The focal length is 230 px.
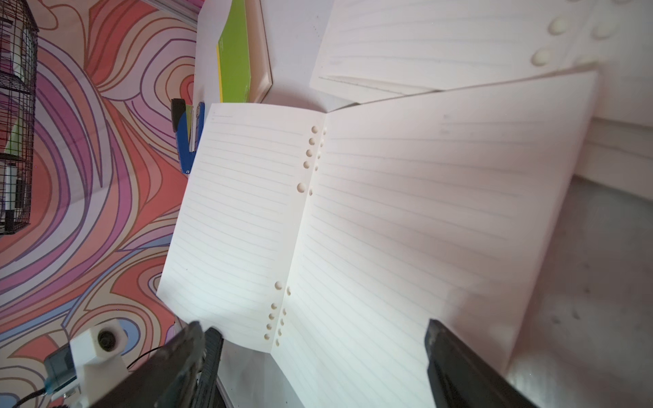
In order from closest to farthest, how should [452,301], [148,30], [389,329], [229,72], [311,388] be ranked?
[452,301] → [389,329] → [311,388] → [229,72] → [148,30]

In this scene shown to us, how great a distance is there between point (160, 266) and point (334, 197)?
0.642 metres

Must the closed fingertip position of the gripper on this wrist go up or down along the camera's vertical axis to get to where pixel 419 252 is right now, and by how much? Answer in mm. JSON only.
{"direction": "up", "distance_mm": 27}

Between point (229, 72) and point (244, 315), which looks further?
point (229, 72)

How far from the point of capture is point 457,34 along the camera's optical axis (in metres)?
0.112

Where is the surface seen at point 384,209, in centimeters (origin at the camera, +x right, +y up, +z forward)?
(4.1, -0.3, 13.9)

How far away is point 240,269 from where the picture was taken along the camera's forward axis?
8.53 inches

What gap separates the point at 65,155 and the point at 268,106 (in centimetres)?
57.5

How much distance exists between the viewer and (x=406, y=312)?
0.413 feet

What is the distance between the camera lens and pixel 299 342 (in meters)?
0.193

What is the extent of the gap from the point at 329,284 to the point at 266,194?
0.308 ft

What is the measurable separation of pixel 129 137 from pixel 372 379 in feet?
2.298

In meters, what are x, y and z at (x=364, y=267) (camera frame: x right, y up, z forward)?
(0.031, -0.039, 0.148)

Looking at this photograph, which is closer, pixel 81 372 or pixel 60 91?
pixel 81 372

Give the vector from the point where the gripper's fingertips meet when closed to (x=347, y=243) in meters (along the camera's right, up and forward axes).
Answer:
(0.020, 0.024, 0.065)

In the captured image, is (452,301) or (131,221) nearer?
(452,301)

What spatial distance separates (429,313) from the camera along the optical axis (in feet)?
0.386

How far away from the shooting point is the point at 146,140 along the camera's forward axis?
585 millimetres

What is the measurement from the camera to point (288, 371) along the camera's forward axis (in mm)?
204

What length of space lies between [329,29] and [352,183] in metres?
0.130

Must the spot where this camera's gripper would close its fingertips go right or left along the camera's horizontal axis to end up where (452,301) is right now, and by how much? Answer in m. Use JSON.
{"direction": "right", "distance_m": 0.065}

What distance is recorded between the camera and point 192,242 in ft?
0.771

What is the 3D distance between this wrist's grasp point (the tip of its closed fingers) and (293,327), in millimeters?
121

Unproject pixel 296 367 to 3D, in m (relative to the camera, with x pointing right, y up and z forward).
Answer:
(-0.018, -0.130, 0.195)

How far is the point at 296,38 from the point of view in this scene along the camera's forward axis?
0.238 m

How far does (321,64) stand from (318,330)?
0.682 ft

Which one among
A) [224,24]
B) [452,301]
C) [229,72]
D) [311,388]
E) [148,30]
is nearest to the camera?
[452,301]
